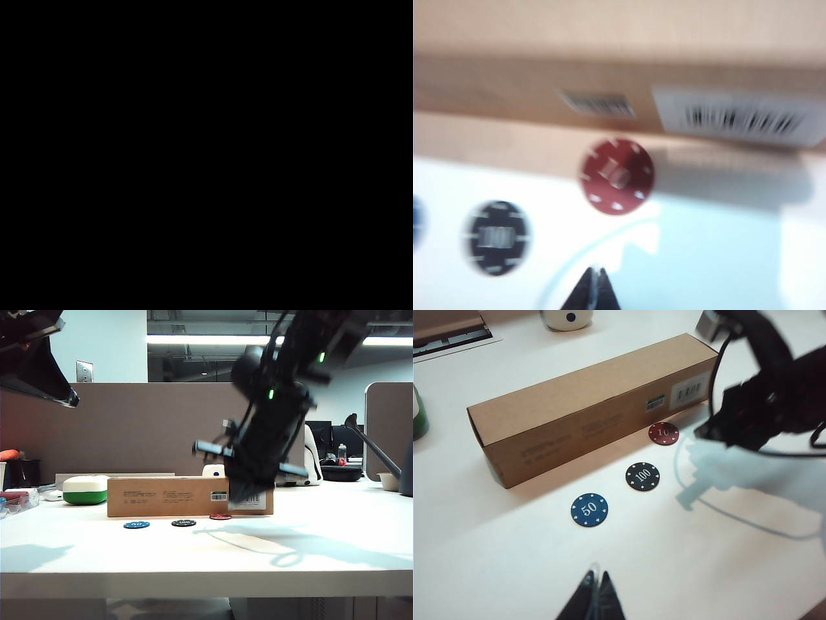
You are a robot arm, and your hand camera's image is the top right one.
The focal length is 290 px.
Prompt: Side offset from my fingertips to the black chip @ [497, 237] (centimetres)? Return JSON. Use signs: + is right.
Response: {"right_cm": -5.8}

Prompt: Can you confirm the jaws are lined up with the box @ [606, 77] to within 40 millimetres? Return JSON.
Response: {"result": false}

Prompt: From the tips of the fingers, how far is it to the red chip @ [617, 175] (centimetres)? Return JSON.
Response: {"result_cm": 5.5}

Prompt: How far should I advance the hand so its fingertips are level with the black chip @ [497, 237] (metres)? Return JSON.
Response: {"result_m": 0.045}

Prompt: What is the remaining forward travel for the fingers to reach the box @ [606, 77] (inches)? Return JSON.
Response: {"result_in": 1.1}

